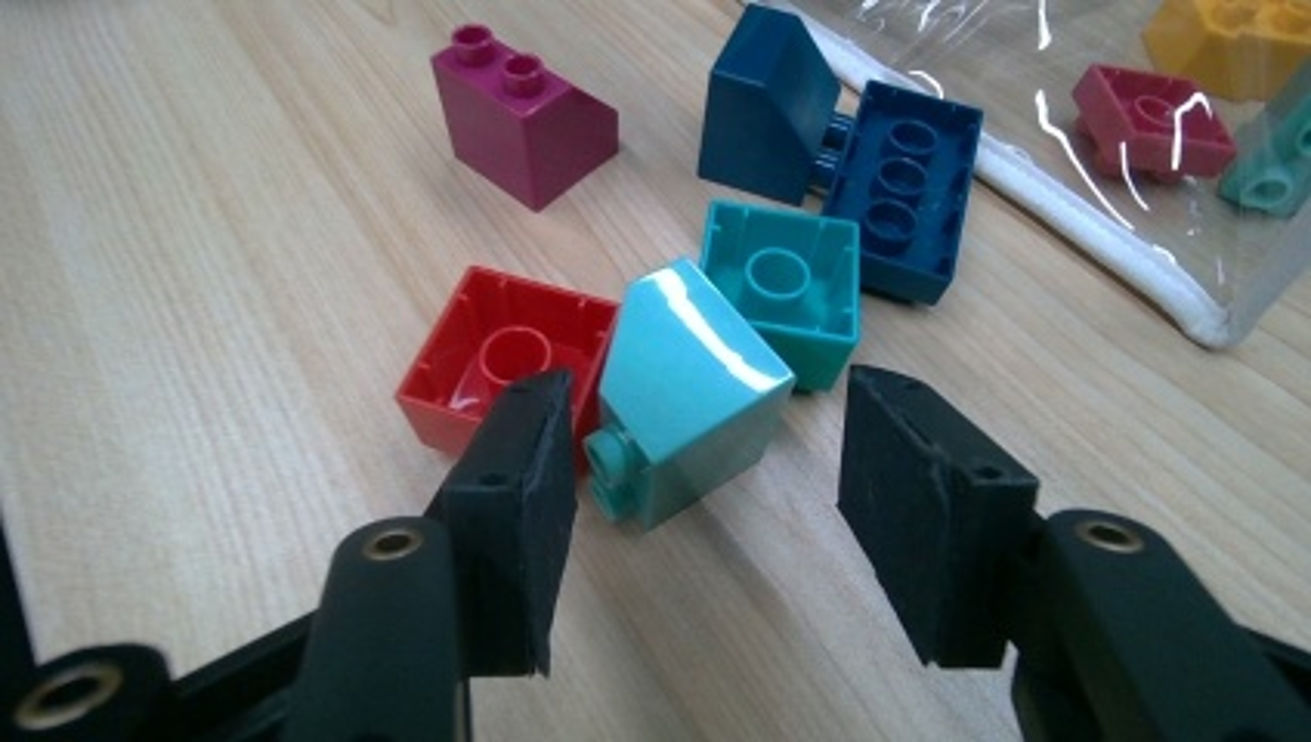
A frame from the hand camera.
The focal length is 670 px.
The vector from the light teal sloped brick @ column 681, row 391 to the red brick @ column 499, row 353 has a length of 3.8 centimetres.
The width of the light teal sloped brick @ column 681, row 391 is 3.6 centimetres.
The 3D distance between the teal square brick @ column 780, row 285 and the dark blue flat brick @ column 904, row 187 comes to 5.4 centimetres.
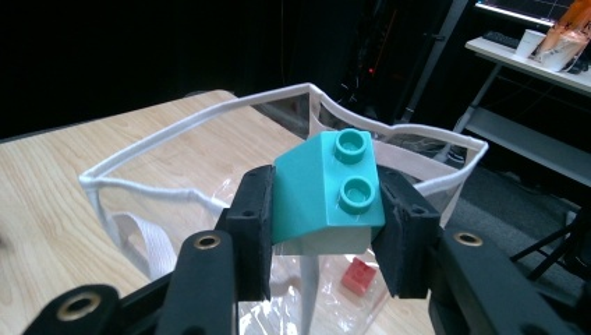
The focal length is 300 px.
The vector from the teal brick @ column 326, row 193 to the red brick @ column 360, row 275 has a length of 31.9 centimetres.
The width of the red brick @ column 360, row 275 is 3.0 centimetres.
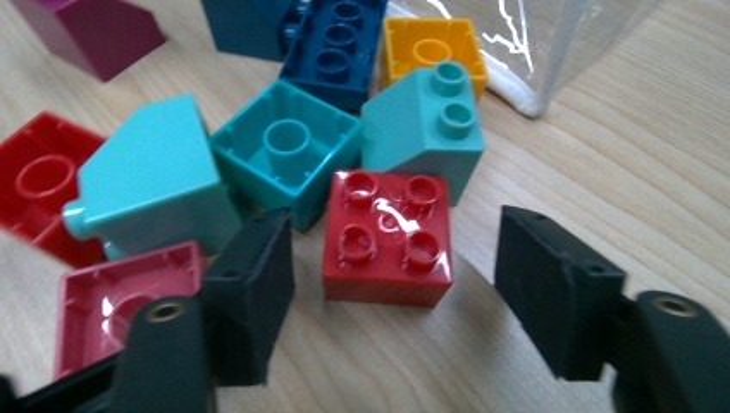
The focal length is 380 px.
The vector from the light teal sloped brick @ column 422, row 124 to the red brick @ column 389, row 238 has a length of 3.2 centimetres.
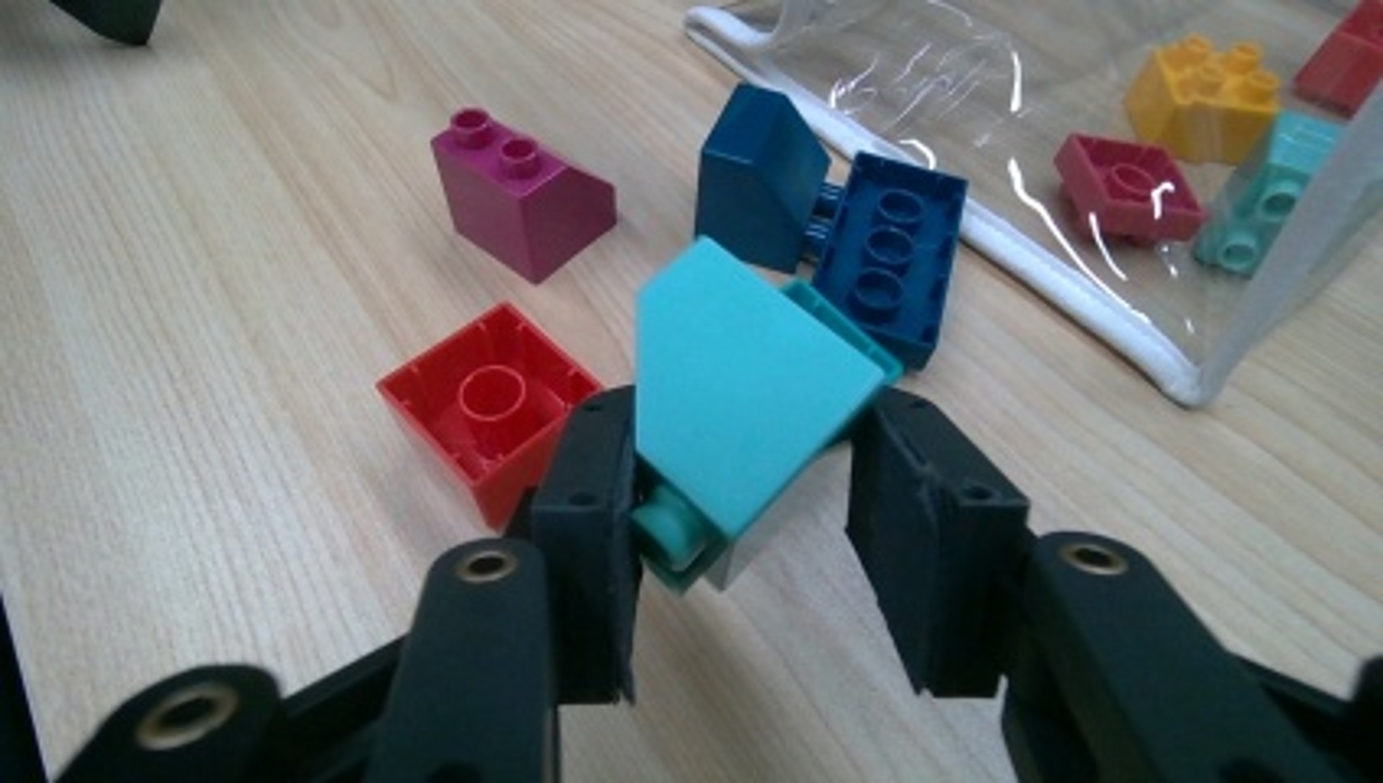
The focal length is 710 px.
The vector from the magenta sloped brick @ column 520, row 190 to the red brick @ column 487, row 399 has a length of 5.0 centimetres.
